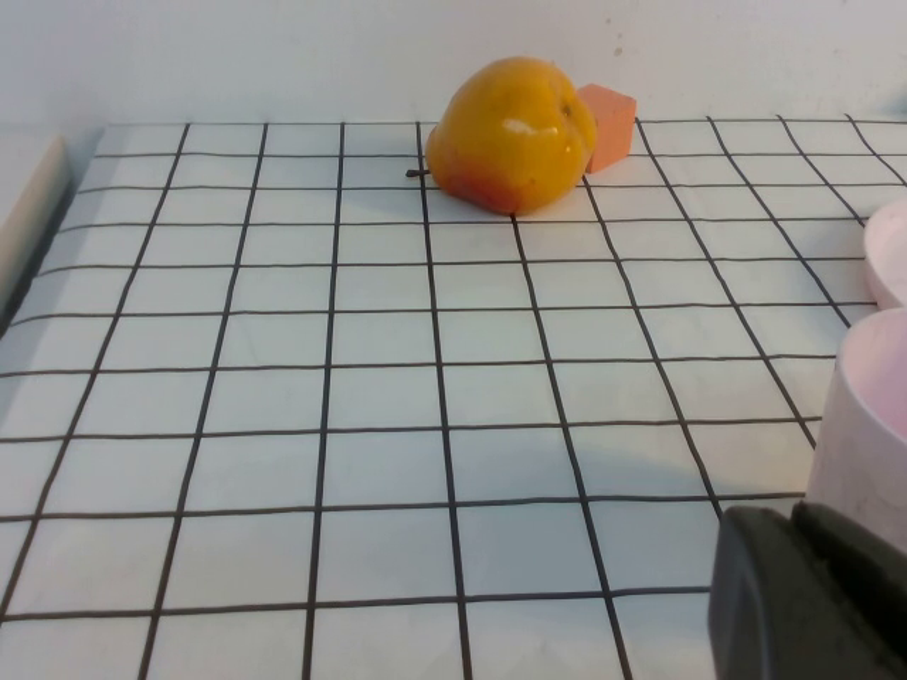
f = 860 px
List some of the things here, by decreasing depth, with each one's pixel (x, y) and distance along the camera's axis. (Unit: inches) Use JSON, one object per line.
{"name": "orange block", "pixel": [614, 112], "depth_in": 20.2}
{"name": "pink cup", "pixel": [859, 471], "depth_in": 9.8}

